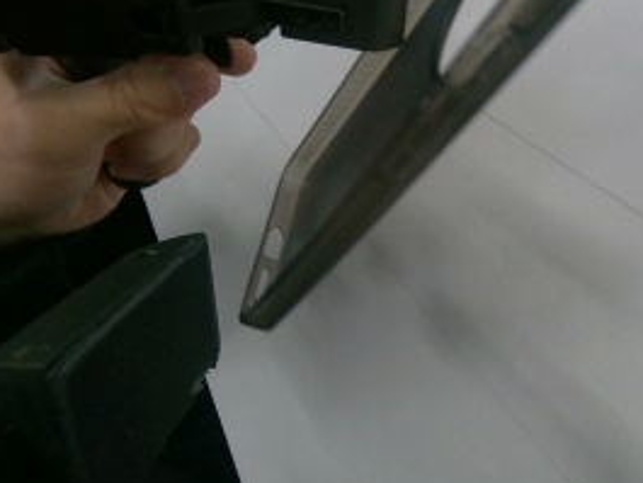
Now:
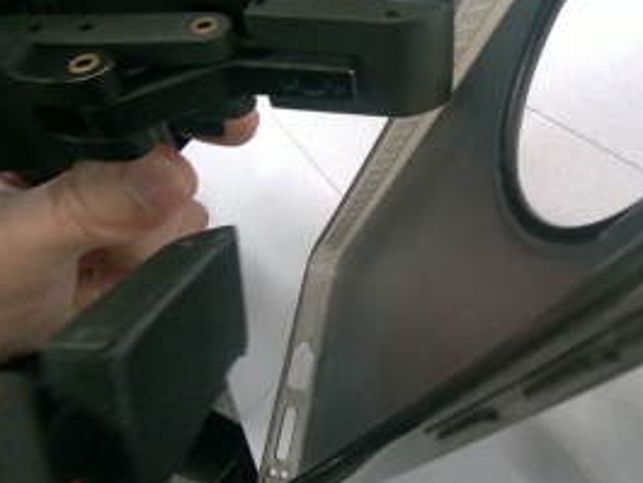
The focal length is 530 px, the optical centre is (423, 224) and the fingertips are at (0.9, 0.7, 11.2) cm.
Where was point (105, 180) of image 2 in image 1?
[153, 75]
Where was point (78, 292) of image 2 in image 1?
[96, 183]
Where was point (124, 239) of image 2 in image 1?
[159, 121]
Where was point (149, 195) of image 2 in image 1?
[185, 88]
